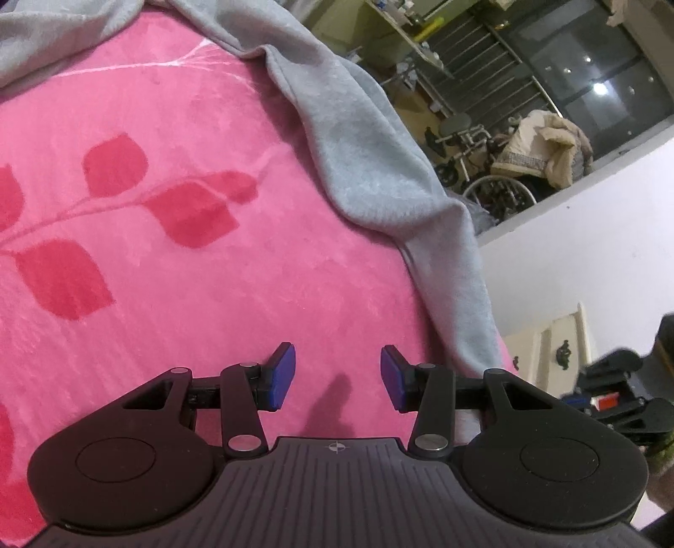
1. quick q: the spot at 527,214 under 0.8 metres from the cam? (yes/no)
no
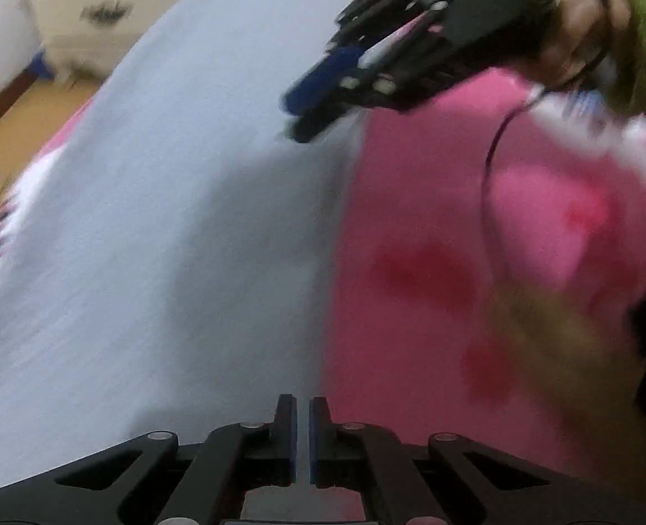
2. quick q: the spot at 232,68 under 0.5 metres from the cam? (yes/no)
yes
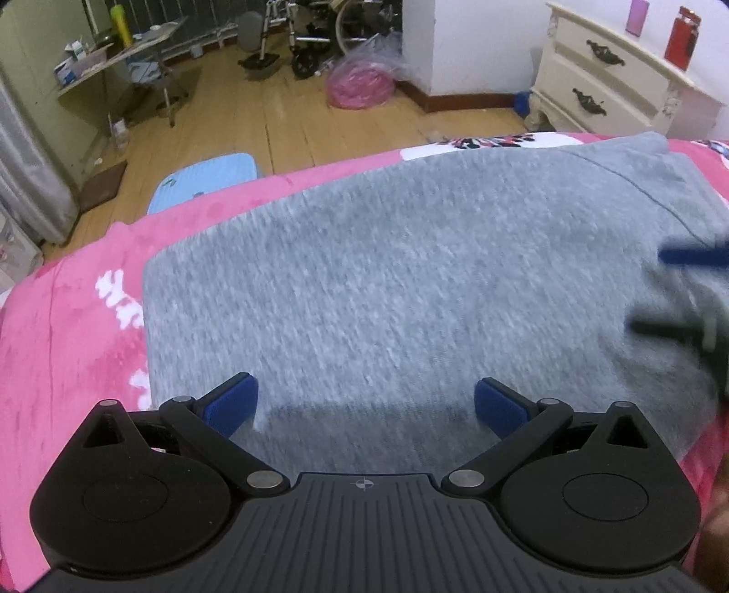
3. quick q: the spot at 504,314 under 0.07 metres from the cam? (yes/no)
no
